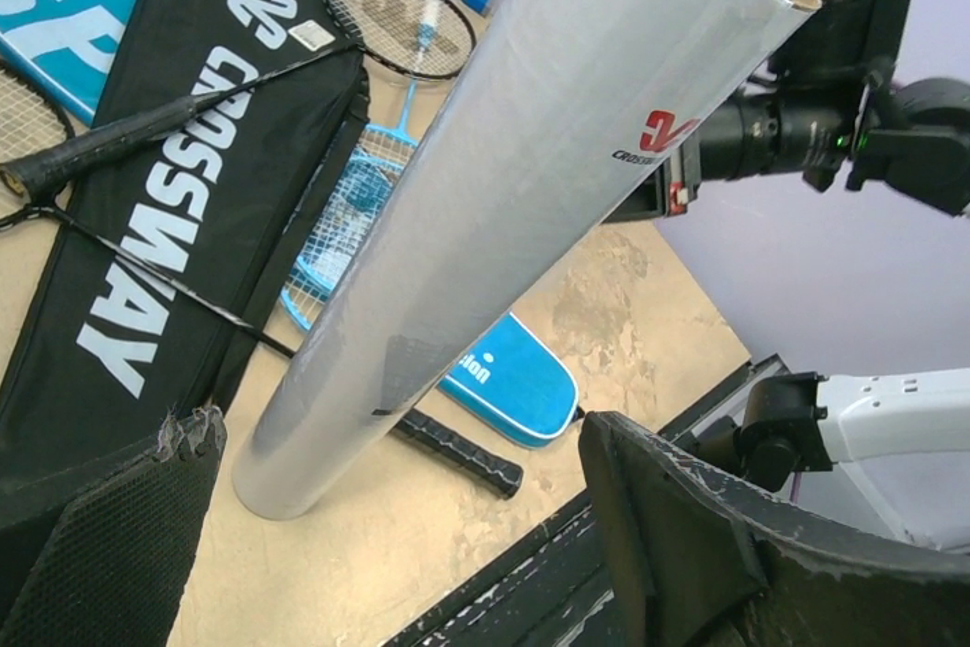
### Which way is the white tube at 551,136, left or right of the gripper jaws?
right

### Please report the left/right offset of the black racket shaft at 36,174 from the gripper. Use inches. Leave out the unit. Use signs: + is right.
-10.8

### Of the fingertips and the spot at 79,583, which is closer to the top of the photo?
the fingertips

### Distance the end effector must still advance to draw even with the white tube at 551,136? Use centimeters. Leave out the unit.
5.4

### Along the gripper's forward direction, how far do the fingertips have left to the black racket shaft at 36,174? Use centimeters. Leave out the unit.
26.6

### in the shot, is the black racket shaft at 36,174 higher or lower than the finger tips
higher

